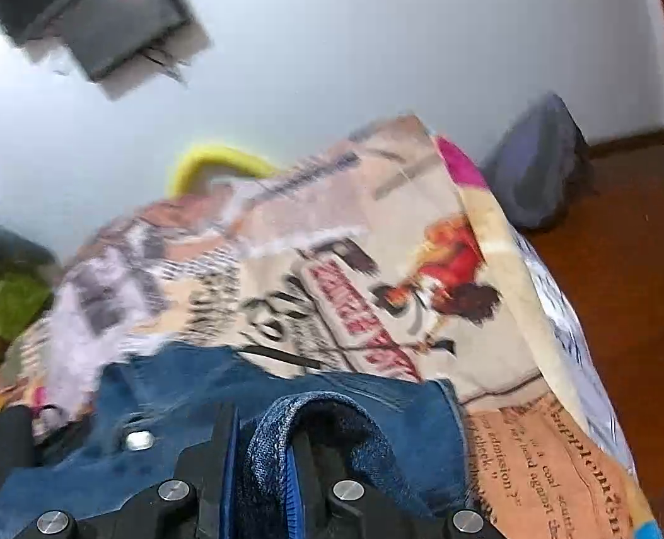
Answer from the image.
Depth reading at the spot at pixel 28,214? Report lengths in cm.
128.6 cm
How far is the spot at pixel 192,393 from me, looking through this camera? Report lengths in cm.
28.4 cm
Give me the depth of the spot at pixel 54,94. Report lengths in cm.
104.0 cm
